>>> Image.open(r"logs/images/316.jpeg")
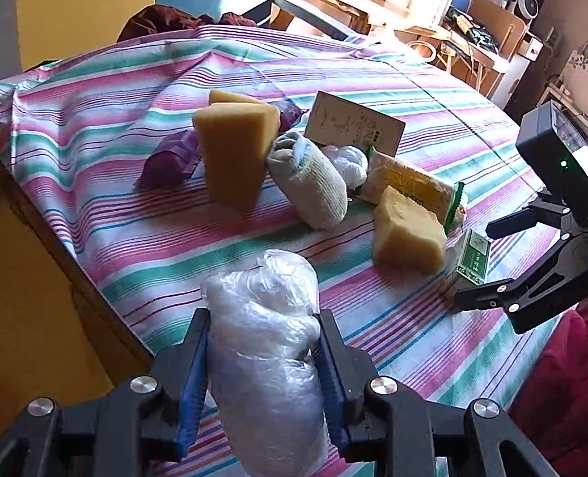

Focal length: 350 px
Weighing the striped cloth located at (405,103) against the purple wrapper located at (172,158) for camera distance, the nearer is the purple wrapper.
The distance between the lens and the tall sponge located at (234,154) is 25.1 cm.
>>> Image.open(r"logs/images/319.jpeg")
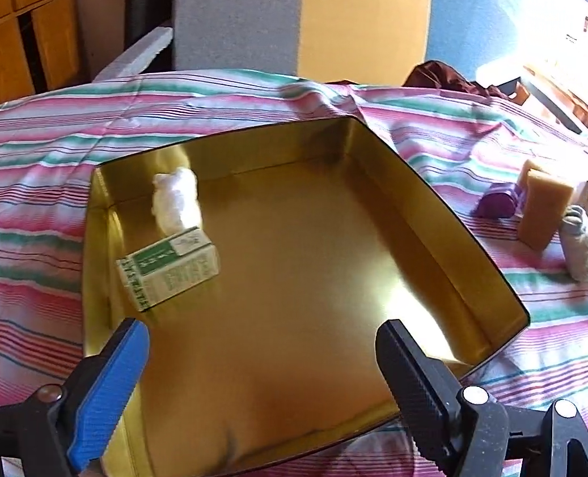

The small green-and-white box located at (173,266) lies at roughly 23.6 cm from the camera.
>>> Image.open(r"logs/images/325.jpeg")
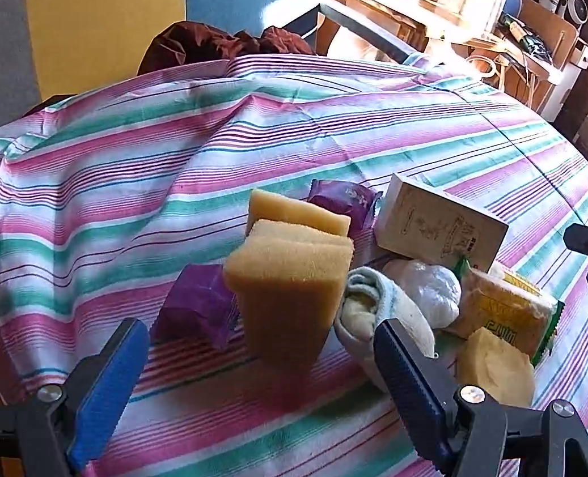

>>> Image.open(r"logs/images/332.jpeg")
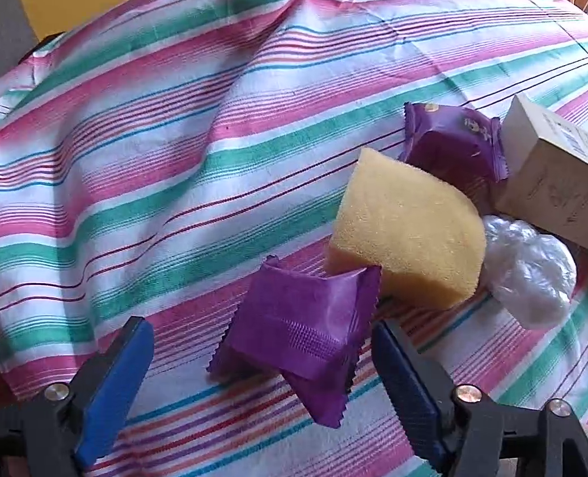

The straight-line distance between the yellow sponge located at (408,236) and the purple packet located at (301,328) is 5.4 cm.
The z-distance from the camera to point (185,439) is 12.1 cm.
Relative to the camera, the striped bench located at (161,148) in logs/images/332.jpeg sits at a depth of 18.1 cm.
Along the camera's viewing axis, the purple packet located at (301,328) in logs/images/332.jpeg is 10.9 cm out.
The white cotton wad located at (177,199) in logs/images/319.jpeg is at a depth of 28.0 cm.
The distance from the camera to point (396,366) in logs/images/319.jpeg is 9.6 cm.
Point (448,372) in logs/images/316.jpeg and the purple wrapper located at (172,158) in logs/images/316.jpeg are 26.7 cm apart.
